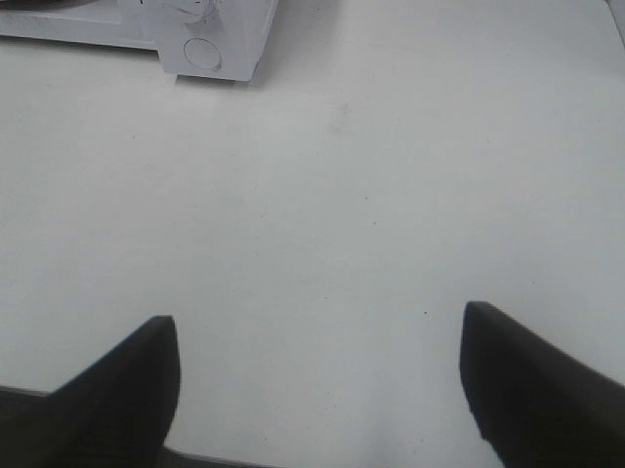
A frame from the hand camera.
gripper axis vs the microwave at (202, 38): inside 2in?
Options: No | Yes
No
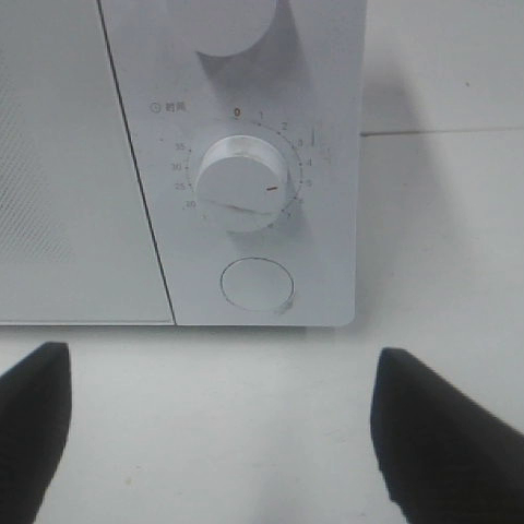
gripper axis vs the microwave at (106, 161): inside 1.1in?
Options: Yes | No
No
